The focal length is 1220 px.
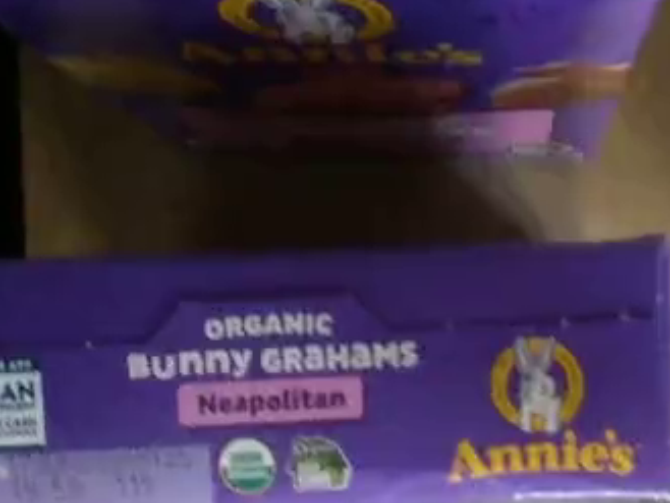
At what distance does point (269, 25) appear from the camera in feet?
0.839

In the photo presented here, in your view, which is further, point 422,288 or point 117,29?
point 117,29

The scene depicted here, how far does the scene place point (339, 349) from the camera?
0.208 meters

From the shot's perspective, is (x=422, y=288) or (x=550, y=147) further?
(x=550, y=147)

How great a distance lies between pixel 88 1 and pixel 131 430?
8.6cm

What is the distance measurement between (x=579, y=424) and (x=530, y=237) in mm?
209

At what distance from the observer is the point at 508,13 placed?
243 millimetres

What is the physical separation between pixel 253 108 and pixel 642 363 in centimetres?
15.9

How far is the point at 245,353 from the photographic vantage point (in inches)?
8.26

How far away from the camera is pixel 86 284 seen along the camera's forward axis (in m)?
0.215

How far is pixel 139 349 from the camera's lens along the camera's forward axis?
0.213 meters

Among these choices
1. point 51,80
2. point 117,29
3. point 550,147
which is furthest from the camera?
point 51,80

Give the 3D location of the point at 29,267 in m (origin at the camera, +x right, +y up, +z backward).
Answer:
(-0.052, -0.003, -0.217)

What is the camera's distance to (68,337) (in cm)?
21.5

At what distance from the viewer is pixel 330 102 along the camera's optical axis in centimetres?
31.8

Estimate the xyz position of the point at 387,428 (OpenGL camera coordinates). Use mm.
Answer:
(9, -30, -206)

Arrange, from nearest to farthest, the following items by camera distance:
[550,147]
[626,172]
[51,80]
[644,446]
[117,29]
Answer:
[644,446] < [117,29] < [550,147] < [626,172] < [51,80]

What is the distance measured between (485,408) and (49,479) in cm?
7.6

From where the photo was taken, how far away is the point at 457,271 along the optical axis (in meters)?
0.207

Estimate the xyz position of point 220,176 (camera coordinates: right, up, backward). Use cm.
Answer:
(-3.8, 2.5, -42.5)

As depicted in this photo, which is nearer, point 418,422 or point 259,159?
point 418,422

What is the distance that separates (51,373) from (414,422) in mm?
63

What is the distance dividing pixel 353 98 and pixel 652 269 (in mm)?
129
